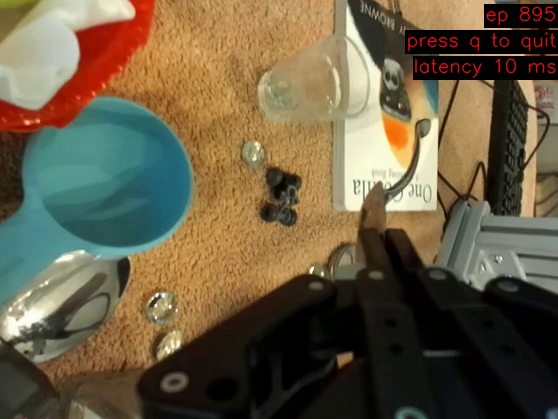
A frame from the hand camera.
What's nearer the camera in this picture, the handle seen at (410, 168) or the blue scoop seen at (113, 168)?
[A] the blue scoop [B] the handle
A

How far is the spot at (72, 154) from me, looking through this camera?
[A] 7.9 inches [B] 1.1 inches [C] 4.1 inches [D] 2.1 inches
A

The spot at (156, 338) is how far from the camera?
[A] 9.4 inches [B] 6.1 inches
A

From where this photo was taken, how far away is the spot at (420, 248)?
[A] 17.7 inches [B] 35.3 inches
A

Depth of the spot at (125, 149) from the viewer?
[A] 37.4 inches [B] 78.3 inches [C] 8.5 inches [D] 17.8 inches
C

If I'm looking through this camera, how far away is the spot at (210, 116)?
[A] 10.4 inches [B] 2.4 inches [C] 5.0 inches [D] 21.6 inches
A

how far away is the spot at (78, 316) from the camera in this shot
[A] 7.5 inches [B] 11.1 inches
A

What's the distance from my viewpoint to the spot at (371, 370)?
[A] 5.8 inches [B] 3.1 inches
B

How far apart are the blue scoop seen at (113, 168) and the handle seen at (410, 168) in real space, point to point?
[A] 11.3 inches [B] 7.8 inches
A

